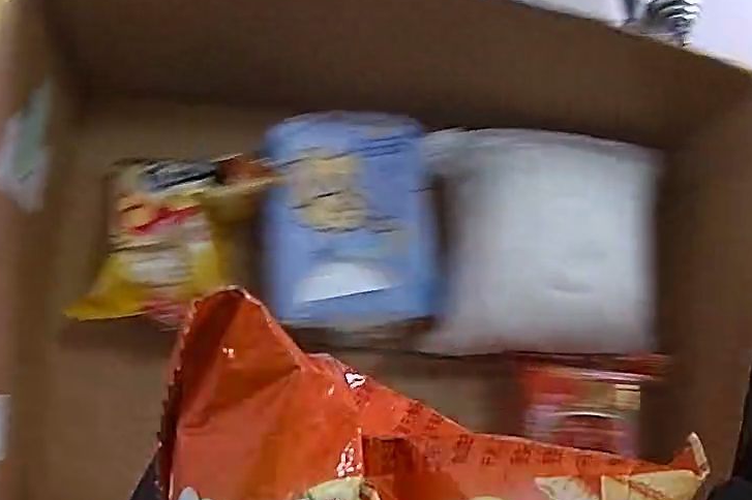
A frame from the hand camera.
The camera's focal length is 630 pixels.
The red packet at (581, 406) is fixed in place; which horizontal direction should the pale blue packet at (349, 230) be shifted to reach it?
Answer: right
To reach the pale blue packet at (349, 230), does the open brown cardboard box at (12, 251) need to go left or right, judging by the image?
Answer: right
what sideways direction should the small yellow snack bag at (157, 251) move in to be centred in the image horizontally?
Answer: right
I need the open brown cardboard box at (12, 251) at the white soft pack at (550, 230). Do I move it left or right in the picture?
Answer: right
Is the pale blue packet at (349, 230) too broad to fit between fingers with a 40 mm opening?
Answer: yes
